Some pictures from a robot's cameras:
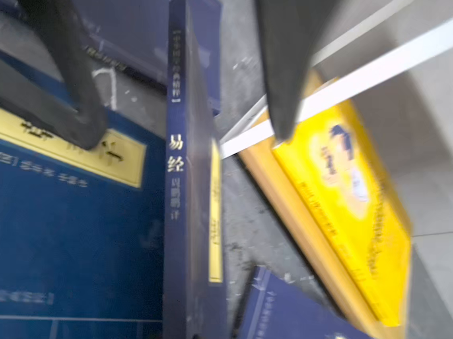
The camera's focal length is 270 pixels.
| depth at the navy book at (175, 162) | 0.094 meters |
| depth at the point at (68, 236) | 0.129 meters |
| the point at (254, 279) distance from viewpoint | 0.224 meters |
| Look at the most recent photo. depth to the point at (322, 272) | 0.266 meters |
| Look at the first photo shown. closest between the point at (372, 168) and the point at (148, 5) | The point at (148, 5) |
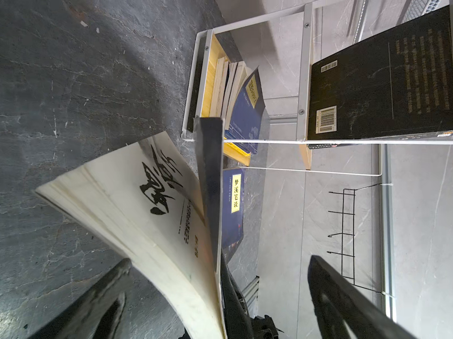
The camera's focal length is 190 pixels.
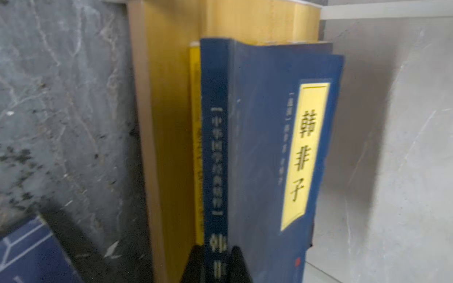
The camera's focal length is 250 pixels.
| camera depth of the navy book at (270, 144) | 0.127 meters |
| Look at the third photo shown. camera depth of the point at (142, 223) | 0.167 meters |
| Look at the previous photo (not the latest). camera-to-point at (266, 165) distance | 0.999 meters |
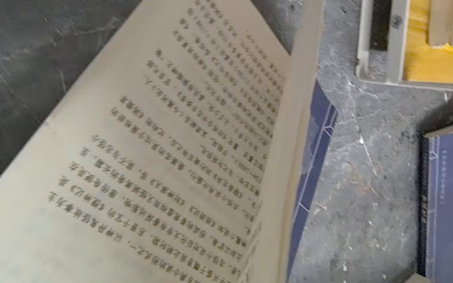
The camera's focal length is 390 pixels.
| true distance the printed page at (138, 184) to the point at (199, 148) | 0.035 meters |
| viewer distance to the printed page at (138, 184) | 0.194 meters |
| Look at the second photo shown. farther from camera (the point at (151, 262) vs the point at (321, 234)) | The point at (321, 234) |
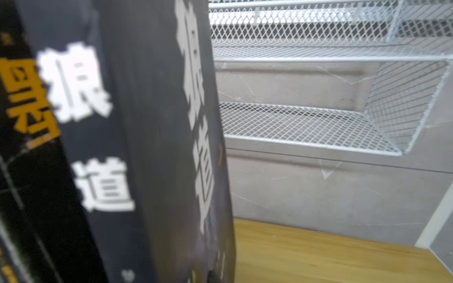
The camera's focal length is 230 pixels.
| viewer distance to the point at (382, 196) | 0.422 meters |
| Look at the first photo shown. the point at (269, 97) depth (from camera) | 0.068 meters |
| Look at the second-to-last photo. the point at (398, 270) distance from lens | 0.345 meters |
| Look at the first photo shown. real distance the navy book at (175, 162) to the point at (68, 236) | 0.084 meters |
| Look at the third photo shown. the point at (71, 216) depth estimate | 0.128 meters |
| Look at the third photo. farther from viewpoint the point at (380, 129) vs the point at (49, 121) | The point at (380, 129) |
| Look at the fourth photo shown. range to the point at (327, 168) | 0.269 meters |
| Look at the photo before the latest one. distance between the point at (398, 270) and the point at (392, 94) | 0.156 meters |
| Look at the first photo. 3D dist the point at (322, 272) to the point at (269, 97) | 0.239 meters |
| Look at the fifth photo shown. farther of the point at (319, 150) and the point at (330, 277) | The point at (319, 150) |
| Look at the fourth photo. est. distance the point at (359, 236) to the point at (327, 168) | 0.071 meters |
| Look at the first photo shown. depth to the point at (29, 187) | 0.122 meters |
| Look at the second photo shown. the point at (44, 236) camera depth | 0.177 meters |
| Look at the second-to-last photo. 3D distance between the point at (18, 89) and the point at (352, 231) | 0.240 meters |
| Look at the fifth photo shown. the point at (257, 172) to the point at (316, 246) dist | 0.178 meters |
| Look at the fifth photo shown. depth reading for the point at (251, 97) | 0.380 meters |
